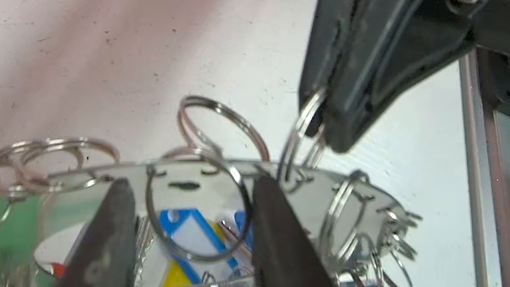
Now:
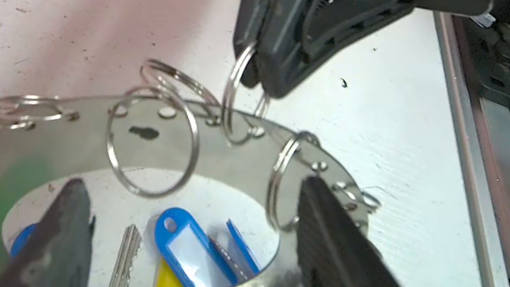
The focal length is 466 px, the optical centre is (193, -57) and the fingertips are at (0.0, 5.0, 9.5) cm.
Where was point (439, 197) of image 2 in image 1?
[444, 208]
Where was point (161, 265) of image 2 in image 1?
[170, 256]
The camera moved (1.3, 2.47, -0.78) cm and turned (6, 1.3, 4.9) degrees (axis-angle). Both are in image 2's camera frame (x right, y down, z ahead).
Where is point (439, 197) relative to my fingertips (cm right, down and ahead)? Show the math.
In image 1: (444, 208)
Lens distortion: small
Without the rotation = (444, 208) rotated by (-6, -1.3, -4.9) degrees = (471, 249)
Parallax in y = 249 − 197 = 52 px
Pixels from centre = 249 − (-57) = 306 px
Depth = (focal length × move down − pixels from centre × move ahead) / parallax = (466 × 2.47 − 306 × (-0.78)) / 52 = (1151.02 − (-238.68)) / 52 = 1389.7 / 52 = 26.7 cm
Right of the camera ≈ 14.2 cm
Down from the camera ≈ 13.7 cm
Offset = (right, down, depth) − fingertips = (14.2, 13.7, 26.7) − (0.0, 5.0, 9.5) = (14.2, 8.7, 17.2) cm
Between the fingers? no
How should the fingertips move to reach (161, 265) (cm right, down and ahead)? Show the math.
In image 1: (170, 256)
Lens distortion: small
Without the rotation = (170, 256) rotated by (-6, -1.3, -4.9) degrees = (188, 334)
Parallax in y = 334 − 265 = 69 px
Pixels from centre = 334 − (-57) = 391 px
Depth = (focal length × move down − pixels from centre × move ahead) / parallax = (466 × 2.47 − 391 × (-0.78)) / 69 = (1151.02 − (-304.98)) / 69 = 1456 / 69 = 21.1 cm
Right of the camera ≈ -1.5 cm
Down from the camera ≈ 13.7 cm
Offset = (right, down, depth) − fingertips = (-1.5, 13.7, 21.1) − (0.0, 5.0, 9.5) = (-1.5, 8.7, 11.6) cm
Between the fingers? no
